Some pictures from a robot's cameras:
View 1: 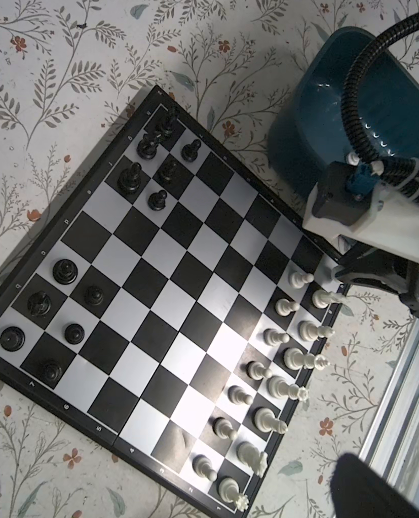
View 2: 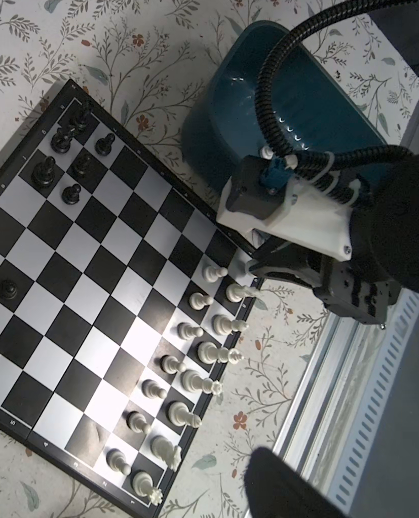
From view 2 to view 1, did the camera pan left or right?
left
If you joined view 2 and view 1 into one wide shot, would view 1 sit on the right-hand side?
no
